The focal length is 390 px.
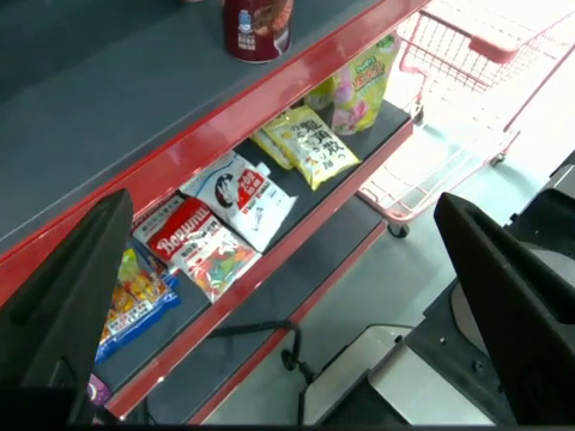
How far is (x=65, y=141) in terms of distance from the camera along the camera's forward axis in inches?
12.38

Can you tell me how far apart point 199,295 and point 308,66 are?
433mm

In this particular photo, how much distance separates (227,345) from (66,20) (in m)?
0.834

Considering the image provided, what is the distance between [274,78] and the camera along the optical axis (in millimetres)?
374

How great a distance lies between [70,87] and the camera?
35.1 centimetres

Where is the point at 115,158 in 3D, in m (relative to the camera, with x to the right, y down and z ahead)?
(-0.137, -0.045, 0.305)

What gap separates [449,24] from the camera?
802 mm

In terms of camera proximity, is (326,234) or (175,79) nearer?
(175,79)

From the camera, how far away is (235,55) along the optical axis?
0.379 meters

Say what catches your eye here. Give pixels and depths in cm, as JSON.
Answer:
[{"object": "cart", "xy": [473, 72], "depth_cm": 85.0}]

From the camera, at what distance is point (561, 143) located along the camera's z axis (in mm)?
1656

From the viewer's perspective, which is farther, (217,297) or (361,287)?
(361,287)

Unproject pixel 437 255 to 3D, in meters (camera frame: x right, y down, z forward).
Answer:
(0.508, 0.137, 1.376)

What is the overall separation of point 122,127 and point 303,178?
530mm

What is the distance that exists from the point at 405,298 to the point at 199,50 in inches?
43.04

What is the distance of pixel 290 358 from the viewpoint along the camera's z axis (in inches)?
43.62

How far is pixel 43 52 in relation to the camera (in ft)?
1.242
